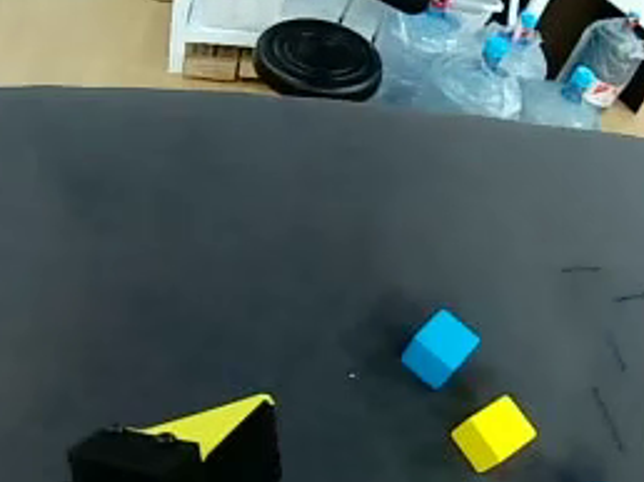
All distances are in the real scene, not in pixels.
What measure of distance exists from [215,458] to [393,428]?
0.22 meters

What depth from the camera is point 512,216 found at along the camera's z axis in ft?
1.34

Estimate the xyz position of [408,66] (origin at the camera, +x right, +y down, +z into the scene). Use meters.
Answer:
(0.219, -0.470, 1.347)

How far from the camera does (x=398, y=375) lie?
0.994ft

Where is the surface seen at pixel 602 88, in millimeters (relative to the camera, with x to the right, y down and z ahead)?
(1120, -628, 1851)

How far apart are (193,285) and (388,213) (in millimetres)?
152

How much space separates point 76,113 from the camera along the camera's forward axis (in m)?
0.37

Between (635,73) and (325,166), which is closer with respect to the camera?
(325,166)

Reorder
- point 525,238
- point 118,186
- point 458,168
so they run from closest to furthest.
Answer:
point 118,186 → point 525,238 → point 458,168

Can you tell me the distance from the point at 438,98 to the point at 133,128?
100.6cm

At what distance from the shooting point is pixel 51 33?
158.6 centimetres

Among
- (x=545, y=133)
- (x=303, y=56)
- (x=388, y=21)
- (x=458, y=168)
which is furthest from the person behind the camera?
(x=388, y=21)

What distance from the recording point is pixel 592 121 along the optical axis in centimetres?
127.8

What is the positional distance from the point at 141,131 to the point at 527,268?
1.025ft

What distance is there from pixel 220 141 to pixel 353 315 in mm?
168

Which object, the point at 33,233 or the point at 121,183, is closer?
the point at 33,233

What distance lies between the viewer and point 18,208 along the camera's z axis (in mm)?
311

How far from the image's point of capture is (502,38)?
1179mm

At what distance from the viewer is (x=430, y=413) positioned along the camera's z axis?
0.954 feet

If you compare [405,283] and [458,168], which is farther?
[458,168]

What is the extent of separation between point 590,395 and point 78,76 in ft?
5.41

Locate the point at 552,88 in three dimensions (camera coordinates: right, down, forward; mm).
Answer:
(624, -425, 1305)

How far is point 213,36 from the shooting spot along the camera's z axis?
147.9 cm
